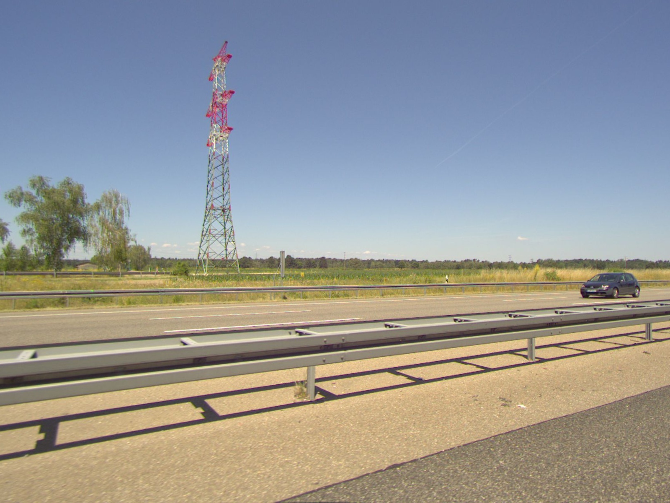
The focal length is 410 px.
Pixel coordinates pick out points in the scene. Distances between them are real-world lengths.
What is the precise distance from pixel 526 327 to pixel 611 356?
5.79 ft

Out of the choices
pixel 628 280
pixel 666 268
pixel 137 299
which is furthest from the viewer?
pixel 666 268

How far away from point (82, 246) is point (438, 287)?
126 feet

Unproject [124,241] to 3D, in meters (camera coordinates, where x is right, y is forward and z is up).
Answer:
(-27.46, 53.02, 1.28)

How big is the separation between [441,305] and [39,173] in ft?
142

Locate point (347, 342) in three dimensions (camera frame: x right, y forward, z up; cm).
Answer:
(13, 444, -94)

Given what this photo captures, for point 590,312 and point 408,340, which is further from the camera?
point 590,312

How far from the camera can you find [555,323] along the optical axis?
648 cm

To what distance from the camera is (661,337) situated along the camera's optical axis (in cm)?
849

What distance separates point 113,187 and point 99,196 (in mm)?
2887

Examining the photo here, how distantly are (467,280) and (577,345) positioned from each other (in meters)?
25.1

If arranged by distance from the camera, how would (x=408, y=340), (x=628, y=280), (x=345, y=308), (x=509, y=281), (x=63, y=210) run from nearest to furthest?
(x=408, y=340), (x=345, y=308), (x=628, y=280), (x=509, y=281), (x=63, y=210)

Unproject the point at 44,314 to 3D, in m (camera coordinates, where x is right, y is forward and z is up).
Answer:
(-10.11, 14.03, -2.11)

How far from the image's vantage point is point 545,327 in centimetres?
622

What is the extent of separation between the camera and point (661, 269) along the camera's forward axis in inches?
2364

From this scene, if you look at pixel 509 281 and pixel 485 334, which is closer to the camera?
pixel 485 334

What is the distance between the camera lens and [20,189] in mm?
40019

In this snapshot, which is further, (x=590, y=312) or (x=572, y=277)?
(x=572, y=277)

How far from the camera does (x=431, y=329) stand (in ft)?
16.6

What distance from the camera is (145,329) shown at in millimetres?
10061

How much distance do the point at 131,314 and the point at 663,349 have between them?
14261mm

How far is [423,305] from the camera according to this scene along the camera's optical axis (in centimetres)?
1670

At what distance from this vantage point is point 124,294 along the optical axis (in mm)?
21252
